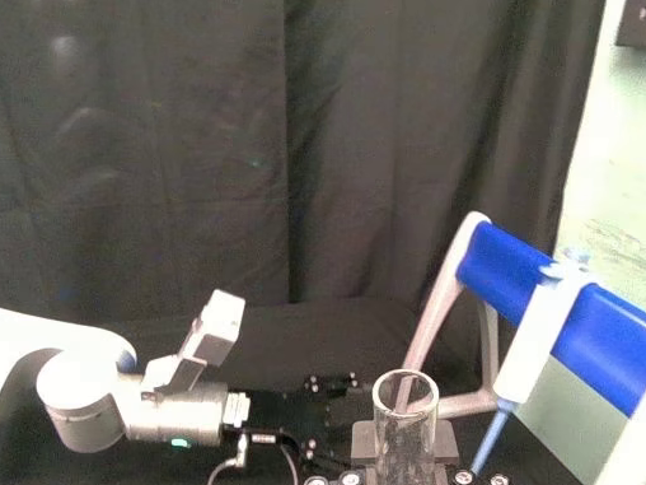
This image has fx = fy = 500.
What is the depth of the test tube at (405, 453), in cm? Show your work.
Actual size: about 1.8 cm
Endpoints: (377, 453), (434, 453)
Size in the image = 434 - 377 = 57 px
Distance = focal length * actual size / size in the image = 500 * 1.8 / 57 = 15.8 cm
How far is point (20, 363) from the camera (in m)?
0.413
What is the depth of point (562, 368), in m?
0.966
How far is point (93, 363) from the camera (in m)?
0.421
